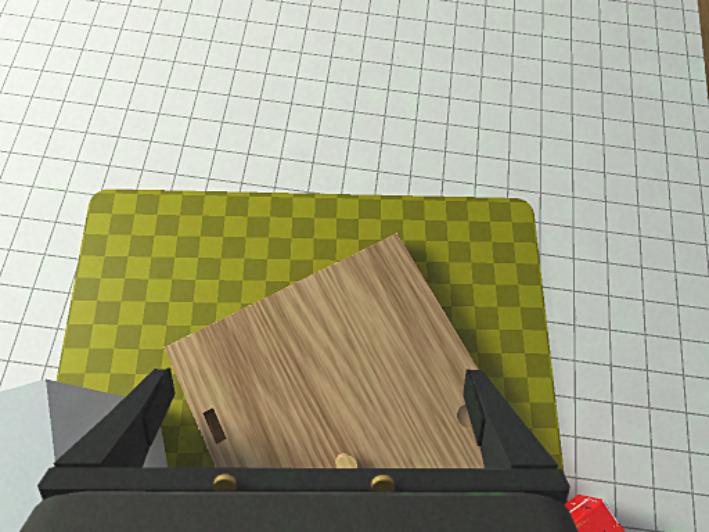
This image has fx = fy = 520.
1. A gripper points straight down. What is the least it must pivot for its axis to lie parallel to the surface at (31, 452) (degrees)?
90°.
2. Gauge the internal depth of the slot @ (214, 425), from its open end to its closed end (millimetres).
11 mm.
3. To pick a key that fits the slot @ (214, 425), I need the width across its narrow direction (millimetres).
7 mm.
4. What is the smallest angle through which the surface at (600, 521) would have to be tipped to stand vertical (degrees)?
90°.
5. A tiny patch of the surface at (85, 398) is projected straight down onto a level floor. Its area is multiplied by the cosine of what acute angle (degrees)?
90°.
